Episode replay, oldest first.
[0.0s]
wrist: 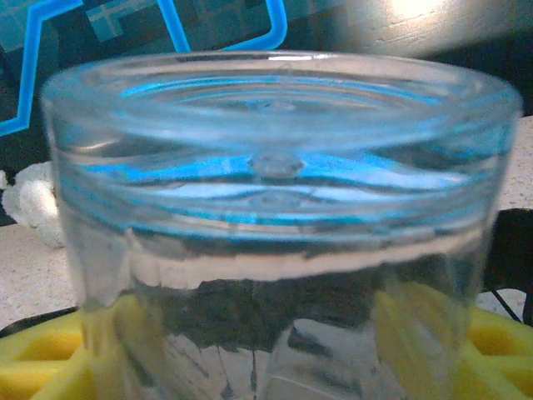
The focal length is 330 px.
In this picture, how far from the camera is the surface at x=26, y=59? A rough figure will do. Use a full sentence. The surface at x=26, y=59 is at a depth of 408 mm.
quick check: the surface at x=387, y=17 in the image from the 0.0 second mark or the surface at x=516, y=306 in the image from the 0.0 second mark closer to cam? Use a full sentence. Checking the surface at x=387, y=17 in the image from the 0.0 second mark against the surface at x=516, y=306 in the image from the 0.0 second mark, the one with less depth is the surface at x=516, y=306 in the image from the 0.0 second mark.
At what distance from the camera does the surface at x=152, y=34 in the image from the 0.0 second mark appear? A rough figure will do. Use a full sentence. The distance between the lens and the surface at x=152, y=34 in the image from the 0.0 second mark is 373 mm.
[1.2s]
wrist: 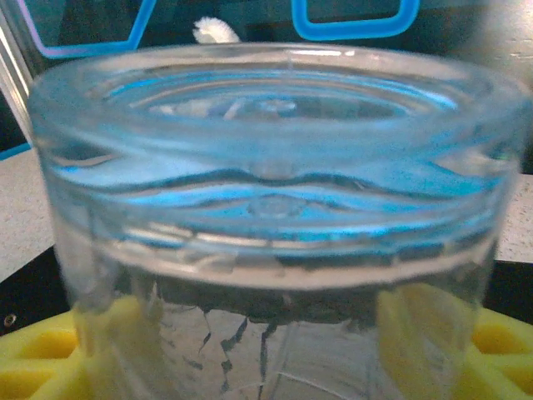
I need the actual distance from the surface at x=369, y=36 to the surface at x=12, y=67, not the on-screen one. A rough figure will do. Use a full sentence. The distance of the surface at x=369, y=36 from the surface at x=12, y=67 is about 618 mm.
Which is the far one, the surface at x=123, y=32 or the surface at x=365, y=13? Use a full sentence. When the surface at x=123, y=32 and the surface at x=365, y=13 are compared by camera distance, the farther is the surface at x=123, y=32.
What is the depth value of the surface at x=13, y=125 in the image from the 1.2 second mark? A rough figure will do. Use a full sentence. Looking through the camera, the surface at x=13, y=125 in the image from the 1.2 second mark is about 615 mm away.
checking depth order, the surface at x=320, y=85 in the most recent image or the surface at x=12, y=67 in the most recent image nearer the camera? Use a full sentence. Of the surface at x=320, y=85 in the most recent image and the surface at x=12, y=67 in the most recent image, the camera is closer to the surface at x=320, y=85 in the most recent image.
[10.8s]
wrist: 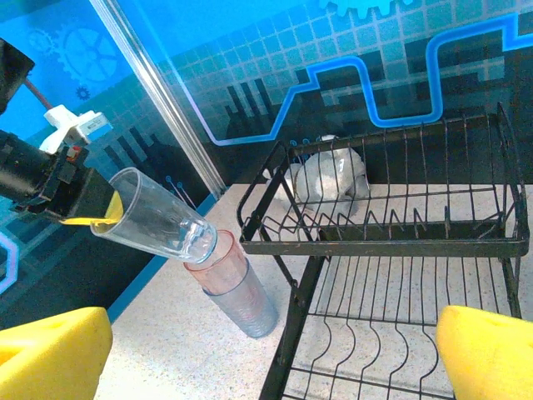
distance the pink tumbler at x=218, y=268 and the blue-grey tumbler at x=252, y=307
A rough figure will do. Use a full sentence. The estimated distance from the blue-grey tumbler at x=252, y=307 to the pink tumbler at x=218, y=268 is 103 mm.
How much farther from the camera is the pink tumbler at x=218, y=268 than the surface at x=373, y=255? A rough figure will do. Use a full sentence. How much farther the pink tumbler at x=218, y=268 is than the surface at x=373, y=255 from the camera: 151 mm.
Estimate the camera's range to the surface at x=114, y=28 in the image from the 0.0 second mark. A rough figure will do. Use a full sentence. Relative to the camera, the surface at x=114, y=28 in the image from the 0.0 second mark sits at a depth of 376 mm.
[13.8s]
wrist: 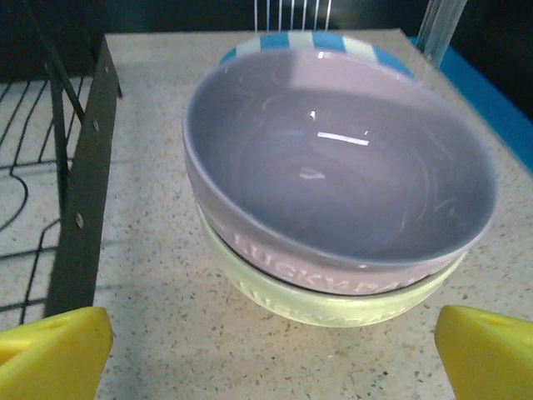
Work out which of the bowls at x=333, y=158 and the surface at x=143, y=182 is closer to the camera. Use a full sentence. Out of the bowls at x=333, y=158 and the surface at x=143, y=182, closest to the camera is the bowls at x=333, y=158.
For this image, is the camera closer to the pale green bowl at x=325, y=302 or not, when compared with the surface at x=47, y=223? yes
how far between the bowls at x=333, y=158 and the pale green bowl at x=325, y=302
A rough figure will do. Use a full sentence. The actual distance between the bowls at x=333, y=158 and the pale green bowl at x=325, y=302 is close to 111 mm.
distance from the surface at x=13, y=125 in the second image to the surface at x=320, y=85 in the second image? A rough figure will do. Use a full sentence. The segment joining the surface at x=13, y=125 in the second image and the surface at x=320, y=85 in the second image has a length of 578 mm.
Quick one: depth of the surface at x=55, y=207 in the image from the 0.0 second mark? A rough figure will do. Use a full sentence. In camera coordinates, the surface at x=55, y=207 in the image from the 0.0 second mark has a depth of 380 mm.
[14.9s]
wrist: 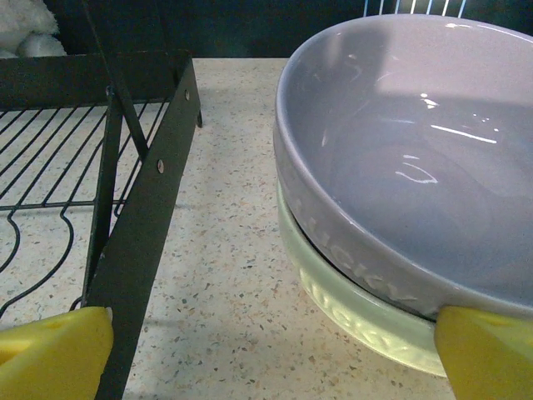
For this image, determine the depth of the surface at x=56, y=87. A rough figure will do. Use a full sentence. Seen from the camera, the surface at x=56, y=87 lies at a depth of 328 mm.
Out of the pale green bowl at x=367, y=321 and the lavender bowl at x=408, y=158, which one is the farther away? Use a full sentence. Comparing the pale green bowl at x=367, y=321 with the lavender bowl at x=408, y=158, the object at greater depth is the lavender bowl.
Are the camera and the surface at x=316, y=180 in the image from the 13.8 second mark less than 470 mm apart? yes
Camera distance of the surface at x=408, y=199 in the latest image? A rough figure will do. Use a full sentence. In camera coordinates, the surface at x=408, y=199 in the latest image has a depth of 173 mm.
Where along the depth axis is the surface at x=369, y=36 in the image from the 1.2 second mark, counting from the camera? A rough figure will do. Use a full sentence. The depth of the surface at x=369, y=36 in the image from the 1.2 second mark is 347 mm.
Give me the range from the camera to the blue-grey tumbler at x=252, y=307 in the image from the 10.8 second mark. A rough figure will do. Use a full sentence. The distance between the lens and the blue-grey tumbler at x=252, y=307 in the image from the 10.8 second mark is 511 mm.
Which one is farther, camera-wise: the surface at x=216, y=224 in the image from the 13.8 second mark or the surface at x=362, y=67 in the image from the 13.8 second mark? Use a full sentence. Of the surface at x=216, y=224 in the image from the 13.8 second mark and the surface at x=362, y=67 in the image from the 13.8 second mark, the one sitting further away is the surface at x=362, y=67 in the image from the 13.8 second mark.
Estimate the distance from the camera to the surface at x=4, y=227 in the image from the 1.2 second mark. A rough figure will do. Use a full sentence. The surface at x=4, y=227 in the image from the 1.2 second mark is at a depth of 350 mm.
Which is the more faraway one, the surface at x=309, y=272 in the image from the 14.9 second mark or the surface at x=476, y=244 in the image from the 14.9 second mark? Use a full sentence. Seen from the camera, of the surface at x=309, y=272 in the image from the 14.9 second mark and the surface at x=476, y=244 in the image from the 14.9 second mark the further one is the surface at x=476, y=244 in the image from the 14.9 second mark.
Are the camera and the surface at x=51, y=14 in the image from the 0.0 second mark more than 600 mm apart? no
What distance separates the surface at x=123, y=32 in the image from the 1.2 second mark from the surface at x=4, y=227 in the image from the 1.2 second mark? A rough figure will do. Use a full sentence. The actual distance between the surface at x=123, y=32 in the image from the 1.2 second mark and the surface at x=4, y=227 in the image from the 1.2 second mark is close to 311 mm.
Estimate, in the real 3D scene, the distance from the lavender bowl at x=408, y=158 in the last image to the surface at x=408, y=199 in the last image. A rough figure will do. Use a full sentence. In the real scene, the lavender bowl at x=408, y=158 in the last image and the surface at x=408, y=199 in the last image are separated by 27 mm, point to point.
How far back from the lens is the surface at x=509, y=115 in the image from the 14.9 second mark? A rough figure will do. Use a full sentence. The surface at x=509, y=115 in the image from the 14.9 second mark is at a depth of 172 mm.
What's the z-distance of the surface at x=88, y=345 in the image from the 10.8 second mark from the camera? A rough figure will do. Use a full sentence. Relative to the camera, the surface at x=88, y=345 in the image from the 10.8 second mark sits at a depth of 84 mm.
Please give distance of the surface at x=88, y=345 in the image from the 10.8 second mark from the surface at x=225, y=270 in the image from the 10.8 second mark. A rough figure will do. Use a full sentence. The estimated distance from the surface at x=225, y=270 in the image from the 10.8 second mark to the surface at x=88, y=345 in the image from the 10.8 second mark is 380 mm.
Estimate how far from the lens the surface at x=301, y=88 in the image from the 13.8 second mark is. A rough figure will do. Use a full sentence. The surface at x=301, y=88 in the image from the 13.8 second mark sits 213 mm from the camera.
